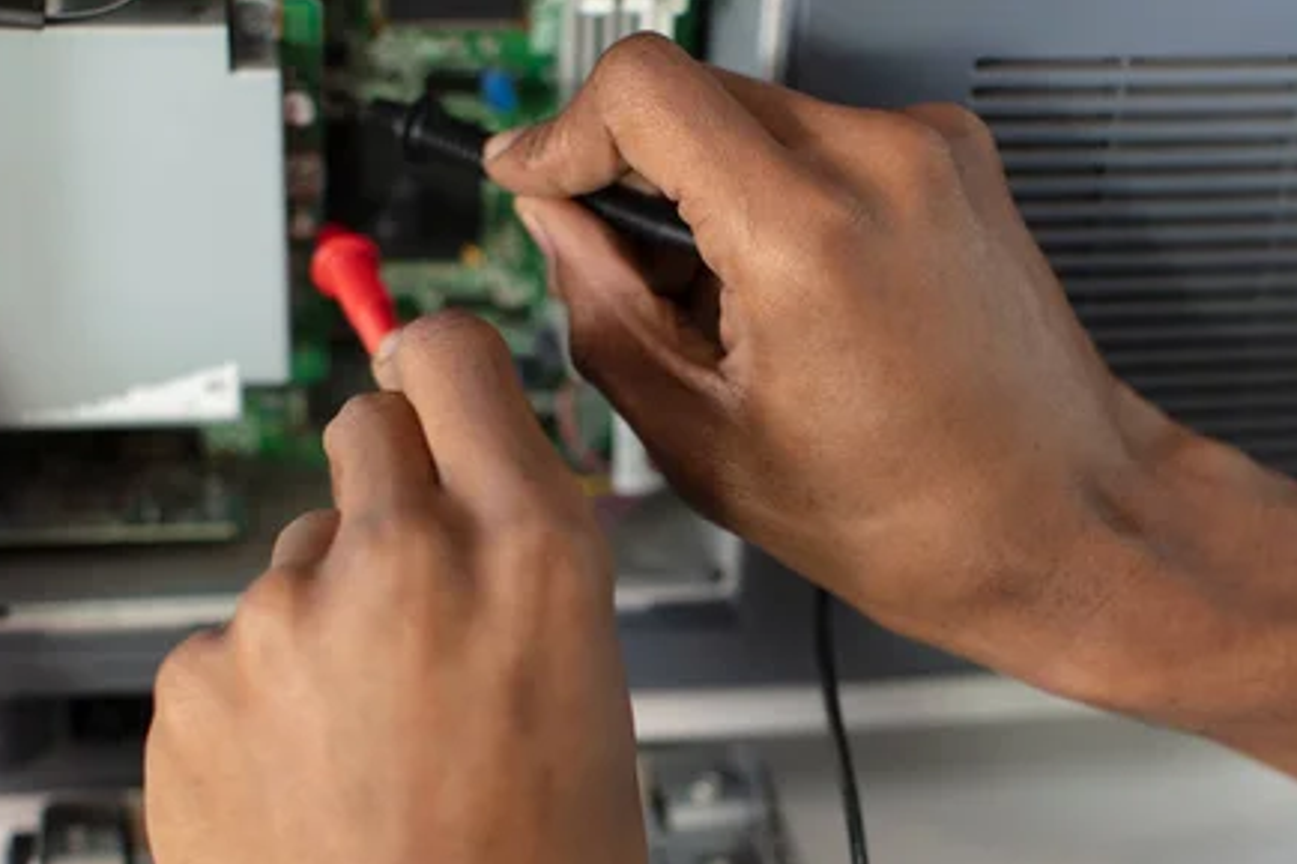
Q1. How far is the black multimeter probe at (473, 139) away from the silver metal panel at (103, 222)? Report lengths in m.
A1. 0.077 m

Q2. Depth estimate for the silver metal panel at (103, 222), please. Report lengths in m.
A2. 0.598 m

